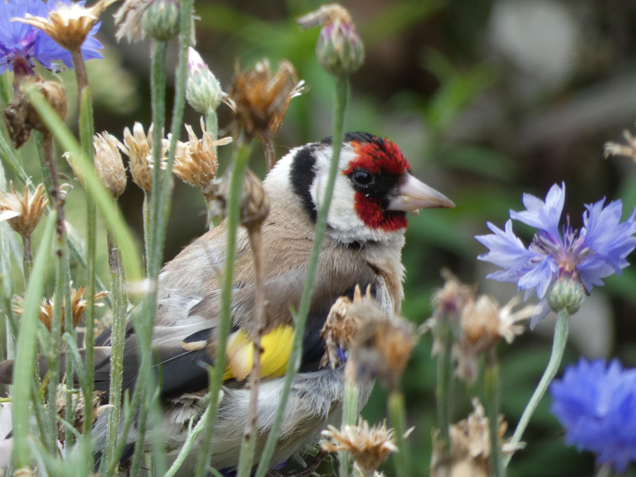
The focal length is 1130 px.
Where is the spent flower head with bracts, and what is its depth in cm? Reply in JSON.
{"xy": [263, 102], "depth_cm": 19.8}
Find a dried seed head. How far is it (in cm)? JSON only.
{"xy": [51, 305], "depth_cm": 25.9}
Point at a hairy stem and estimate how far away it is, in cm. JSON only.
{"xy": [546, 376], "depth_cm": 22.9}
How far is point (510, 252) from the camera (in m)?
0.251
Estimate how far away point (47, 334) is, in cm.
22.7
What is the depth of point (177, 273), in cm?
36.1
